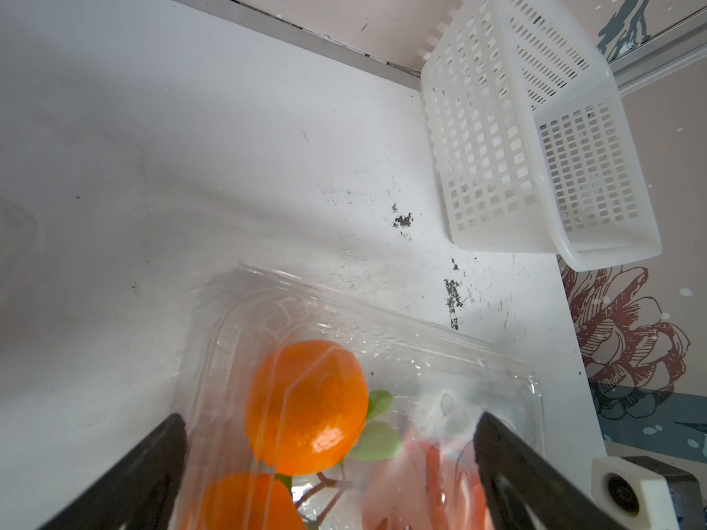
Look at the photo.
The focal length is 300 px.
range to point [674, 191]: 44 cm
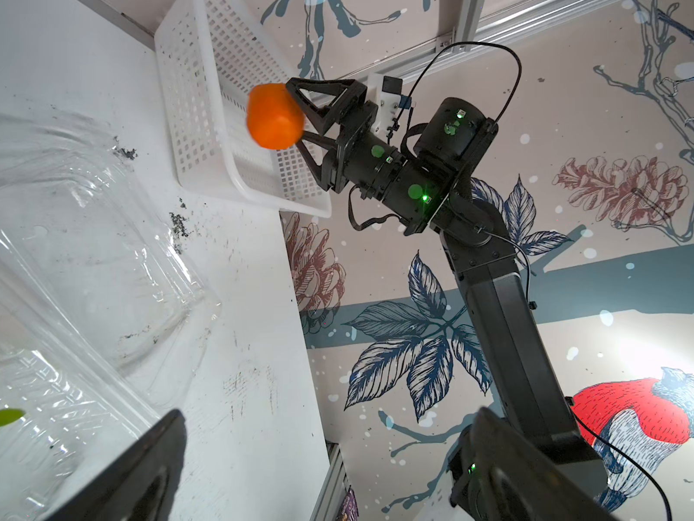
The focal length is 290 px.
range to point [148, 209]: 30 cm
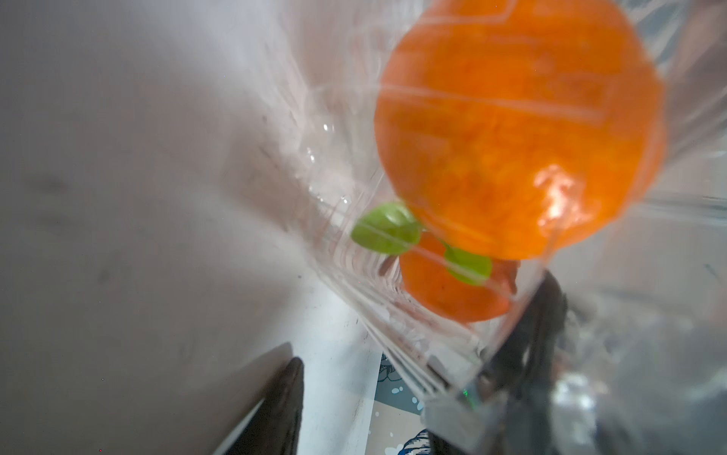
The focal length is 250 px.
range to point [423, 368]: 10 cm
